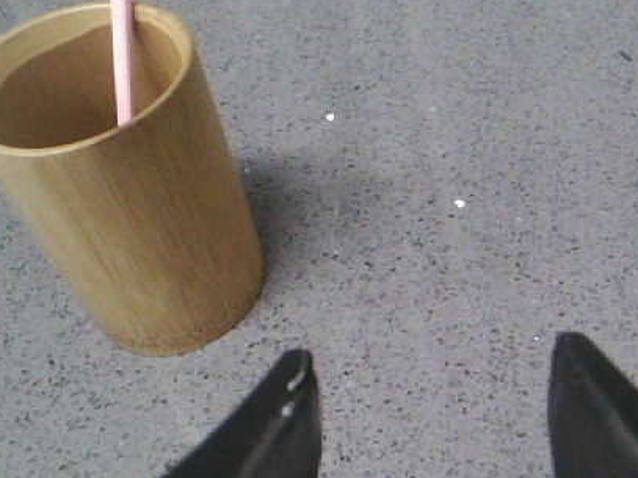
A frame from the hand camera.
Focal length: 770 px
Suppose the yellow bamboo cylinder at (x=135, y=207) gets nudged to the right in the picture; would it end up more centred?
yes
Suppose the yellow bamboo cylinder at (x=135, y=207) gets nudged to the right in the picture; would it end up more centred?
yes
